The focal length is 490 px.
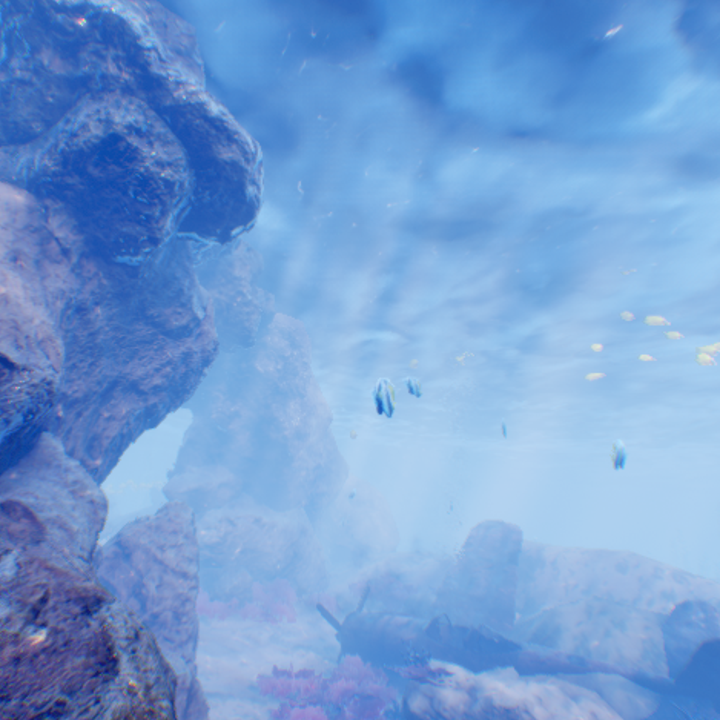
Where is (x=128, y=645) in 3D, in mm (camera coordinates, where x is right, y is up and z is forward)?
(-1478, -1806, 3024)

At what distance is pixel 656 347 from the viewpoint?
25419mm

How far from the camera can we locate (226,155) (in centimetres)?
844

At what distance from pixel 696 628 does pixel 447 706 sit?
234 inches

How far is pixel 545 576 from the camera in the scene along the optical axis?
1844 cm

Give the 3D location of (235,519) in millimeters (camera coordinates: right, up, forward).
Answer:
(-5192, -6546, 19939)

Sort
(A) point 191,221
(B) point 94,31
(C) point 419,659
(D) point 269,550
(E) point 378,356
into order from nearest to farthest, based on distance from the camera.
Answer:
(B) point 94,31 → (A) point 191,221 → (C) point 419,659 → (D) point 269,550 → (E) point 378,356

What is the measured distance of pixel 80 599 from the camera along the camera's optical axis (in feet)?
10.8

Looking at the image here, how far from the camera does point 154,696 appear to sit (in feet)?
9.31

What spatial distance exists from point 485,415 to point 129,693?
1644 inches

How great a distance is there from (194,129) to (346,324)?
1707cm

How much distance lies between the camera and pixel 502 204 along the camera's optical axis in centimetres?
1500

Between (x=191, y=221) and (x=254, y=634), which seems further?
(x=254, y=634)

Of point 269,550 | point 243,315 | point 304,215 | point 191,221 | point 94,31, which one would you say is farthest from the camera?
point 269,550

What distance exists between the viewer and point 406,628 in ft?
46.1

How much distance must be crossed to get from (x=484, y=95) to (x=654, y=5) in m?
3.23

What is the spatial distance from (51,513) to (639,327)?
24.1 m

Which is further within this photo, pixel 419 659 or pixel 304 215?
pixel 304 215

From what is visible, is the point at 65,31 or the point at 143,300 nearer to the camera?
the point at 65,31

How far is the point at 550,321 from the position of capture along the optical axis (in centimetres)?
2308

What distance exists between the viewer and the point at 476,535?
18991 millimetres

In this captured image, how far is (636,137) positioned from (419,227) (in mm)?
6221

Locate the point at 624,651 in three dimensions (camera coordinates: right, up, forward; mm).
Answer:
(5642, -6300, 11312)
